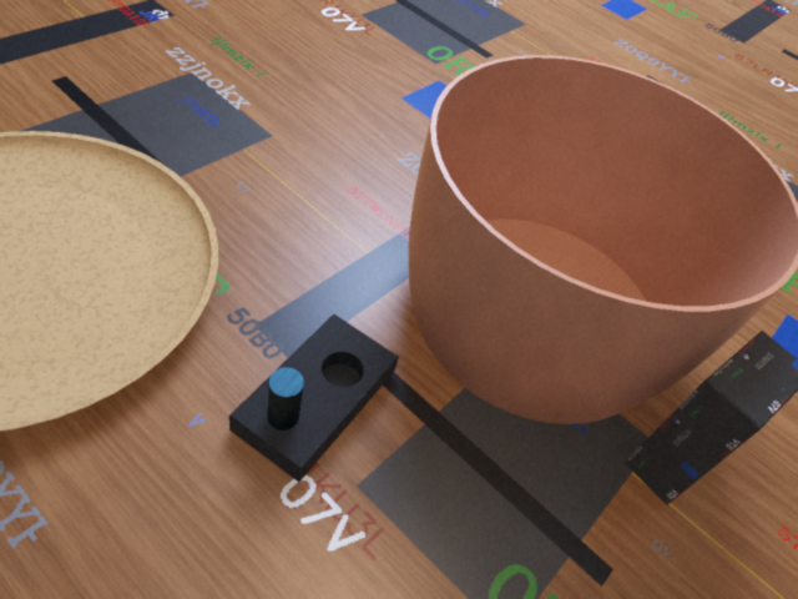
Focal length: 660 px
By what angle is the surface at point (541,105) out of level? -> 89 deg
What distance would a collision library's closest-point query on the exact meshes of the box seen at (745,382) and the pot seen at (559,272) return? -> 7 mm
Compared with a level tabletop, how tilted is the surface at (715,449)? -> 90 deg
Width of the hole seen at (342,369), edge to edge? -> 22 mm
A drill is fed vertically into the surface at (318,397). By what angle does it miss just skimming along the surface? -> 90 deg
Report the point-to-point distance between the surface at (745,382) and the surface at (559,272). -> 105 mm
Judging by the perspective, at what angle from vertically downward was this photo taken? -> 41 deg
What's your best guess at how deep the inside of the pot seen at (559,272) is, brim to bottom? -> 114 mm
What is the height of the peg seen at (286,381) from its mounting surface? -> 31 mm
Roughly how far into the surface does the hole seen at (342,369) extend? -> 12 mm
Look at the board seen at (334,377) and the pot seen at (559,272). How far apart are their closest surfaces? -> 21 mm
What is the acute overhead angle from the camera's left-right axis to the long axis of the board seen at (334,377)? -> 56 deg
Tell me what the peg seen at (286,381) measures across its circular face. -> 15 mm
